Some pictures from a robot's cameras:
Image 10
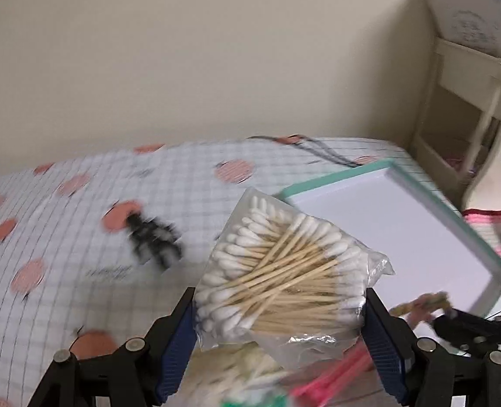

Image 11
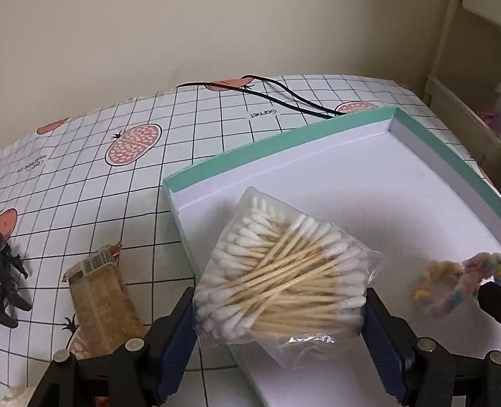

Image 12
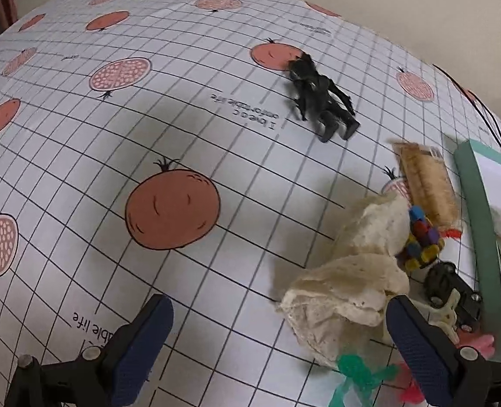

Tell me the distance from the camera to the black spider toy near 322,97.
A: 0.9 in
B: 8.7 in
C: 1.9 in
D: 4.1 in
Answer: B
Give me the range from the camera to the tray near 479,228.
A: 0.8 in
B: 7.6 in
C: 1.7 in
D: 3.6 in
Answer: B
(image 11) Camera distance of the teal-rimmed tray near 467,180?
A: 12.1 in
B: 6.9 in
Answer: B
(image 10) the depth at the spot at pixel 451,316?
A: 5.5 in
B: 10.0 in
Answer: A
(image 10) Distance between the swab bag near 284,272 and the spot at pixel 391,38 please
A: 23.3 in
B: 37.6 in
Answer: A
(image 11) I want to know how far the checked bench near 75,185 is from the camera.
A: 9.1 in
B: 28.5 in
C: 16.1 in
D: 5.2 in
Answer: A
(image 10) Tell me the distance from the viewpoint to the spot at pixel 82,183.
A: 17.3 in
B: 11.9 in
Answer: A
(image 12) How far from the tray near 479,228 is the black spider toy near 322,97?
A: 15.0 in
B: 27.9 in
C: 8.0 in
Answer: C
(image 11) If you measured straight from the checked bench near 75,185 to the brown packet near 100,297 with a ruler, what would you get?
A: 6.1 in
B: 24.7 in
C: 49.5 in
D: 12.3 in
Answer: A
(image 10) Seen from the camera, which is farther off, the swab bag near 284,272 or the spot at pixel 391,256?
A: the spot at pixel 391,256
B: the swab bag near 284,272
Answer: A
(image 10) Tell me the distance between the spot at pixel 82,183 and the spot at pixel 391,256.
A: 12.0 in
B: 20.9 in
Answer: B
